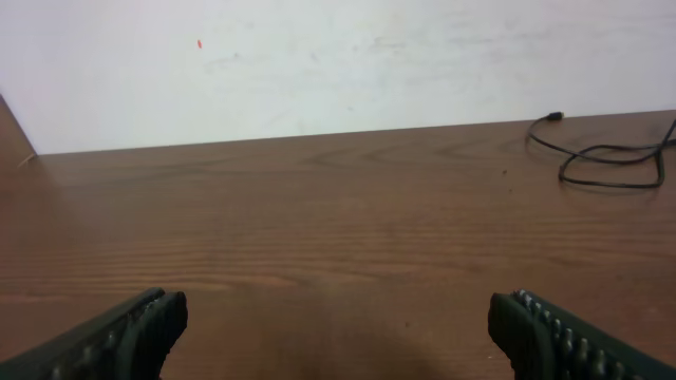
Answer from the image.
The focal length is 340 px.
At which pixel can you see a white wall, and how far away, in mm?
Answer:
[338, 63], 550 millimetres
